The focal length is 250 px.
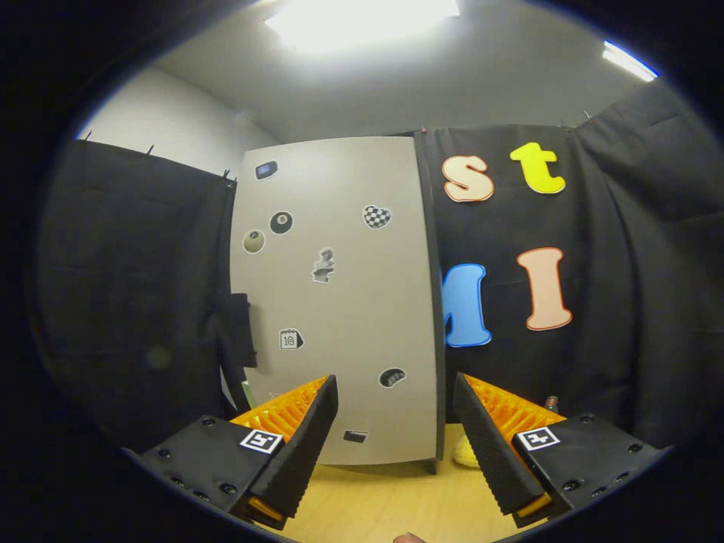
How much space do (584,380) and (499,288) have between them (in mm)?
458

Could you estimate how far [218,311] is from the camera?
103.5cm

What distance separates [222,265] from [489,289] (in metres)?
1.115

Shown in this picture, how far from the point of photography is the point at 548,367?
0.522 m

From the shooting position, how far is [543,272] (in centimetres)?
57.0

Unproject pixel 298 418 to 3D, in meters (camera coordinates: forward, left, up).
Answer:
(0.095, 0.034, -0.078)

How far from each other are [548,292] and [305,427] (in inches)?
28.63

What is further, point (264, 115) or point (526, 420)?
point (264, 115)

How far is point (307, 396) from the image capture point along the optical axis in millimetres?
119

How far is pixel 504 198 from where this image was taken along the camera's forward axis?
0.646 metres

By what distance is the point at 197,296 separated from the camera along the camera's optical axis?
92.6cm

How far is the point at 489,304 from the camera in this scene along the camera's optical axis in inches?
25.50

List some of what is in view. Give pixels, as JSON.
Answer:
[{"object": "wooden table", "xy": [394, 504]}, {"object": "tall pale shoe cabinet", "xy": [341, 302]}]

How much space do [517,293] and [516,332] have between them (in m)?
0.132

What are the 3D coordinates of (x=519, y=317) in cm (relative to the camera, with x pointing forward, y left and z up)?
(59.5, -45.0, -15.2)

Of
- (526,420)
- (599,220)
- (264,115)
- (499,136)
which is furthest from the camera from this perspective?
(264,115)

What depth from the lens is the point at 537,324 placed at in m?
0.564

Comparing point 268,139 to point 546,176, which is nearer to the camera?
point 546,176
